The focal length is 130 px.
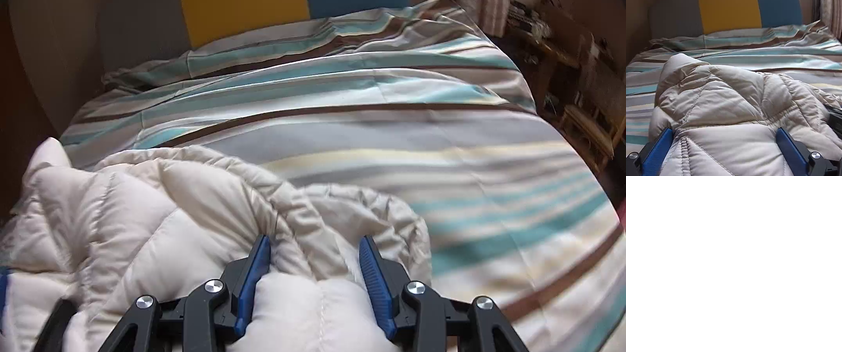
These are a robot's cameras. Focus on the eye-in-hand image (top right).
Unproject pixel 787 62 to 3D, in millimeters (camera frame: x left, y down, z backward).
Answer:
(-199, -94, -432)

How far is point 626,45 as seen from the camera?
0.901m

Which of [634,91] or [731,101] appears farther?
[634,91]

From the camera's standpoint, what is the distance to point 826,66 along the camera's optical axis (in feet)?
1.262

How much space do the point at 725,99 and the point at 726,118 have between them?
1.7 centimetres

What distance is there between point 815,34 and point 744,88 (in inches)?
30.54

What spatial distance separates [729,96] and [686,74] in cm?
5.7

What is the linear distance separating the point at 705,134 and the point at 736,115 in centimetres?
3.0

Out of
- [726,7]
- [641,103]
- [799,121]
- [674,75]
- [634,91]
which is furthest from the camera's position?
[726,7]

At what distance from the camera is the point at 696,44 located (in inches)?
25.94

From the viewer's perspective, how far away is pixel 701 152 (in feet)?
0.259

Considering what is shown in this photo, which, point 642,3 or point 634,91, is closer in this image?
point 634,91

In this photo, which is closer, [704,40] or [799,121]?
[799,121]

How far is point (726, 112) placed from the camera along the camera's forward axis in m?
0.103

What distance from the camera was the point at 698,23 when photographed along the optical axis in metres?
0.677

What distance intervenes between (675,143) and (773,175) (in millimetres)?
80

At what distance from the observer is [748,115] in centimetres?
10.6

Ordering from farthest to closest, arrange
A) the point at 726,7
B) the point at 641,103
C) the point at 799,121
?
the point at 726,7 > the point at 641,103 > the point at 799,121

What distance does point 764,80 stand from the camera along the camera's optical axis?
0.458 feet

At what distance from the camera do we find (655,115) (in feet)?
0.356

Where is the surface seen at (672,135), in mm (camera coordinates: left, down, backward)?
(54, 41, -95)

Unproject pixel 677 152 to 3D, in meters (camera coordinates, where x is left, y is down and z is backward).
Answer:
(0.042, 0.048, -0.080)

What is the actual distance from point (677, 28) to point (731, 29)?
0.334 m
